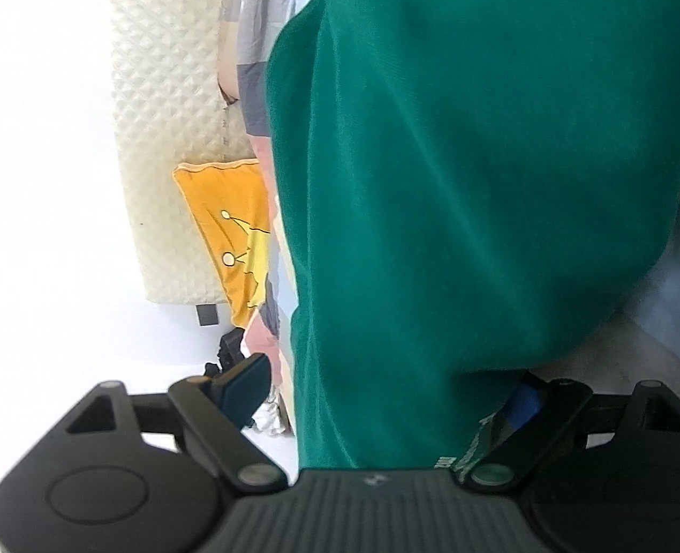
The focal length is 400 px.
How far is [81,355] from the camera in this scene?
1.57m

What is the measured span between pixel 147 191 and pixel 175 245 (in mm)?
225

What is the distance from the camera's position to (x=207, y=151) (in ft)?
3.70

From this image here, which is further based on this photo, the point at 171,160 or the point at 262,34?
the point at 171,160

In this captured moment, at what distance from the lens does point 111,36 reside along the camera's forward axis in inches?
33.82

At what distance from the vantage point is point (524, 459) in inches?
2.31

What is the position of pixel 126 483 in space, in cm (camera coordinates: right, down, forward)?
(-3.5, 3.3, 5.1)

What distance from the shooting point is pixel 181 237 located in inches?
51.15

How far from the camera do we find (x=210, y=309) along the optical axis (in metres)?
1.65

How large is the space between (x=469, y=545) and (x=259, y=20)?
83.7cm

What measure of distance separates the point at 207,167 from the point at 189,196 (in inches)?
4.20

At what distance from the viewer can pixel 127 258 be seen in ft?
4.49

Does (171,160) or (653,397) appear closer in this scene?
(653,397)

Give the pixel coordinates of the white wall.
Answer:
[34, 93]

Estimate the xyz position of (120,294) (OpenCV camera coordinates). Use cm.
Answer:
(-90.8, 8.1, 145.7)

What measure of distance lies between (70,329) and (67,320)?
51 millimetres

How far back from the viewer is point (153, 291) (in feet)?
4.69

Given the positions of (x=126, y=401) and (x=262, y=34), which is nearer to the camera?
(x=126, y=401)
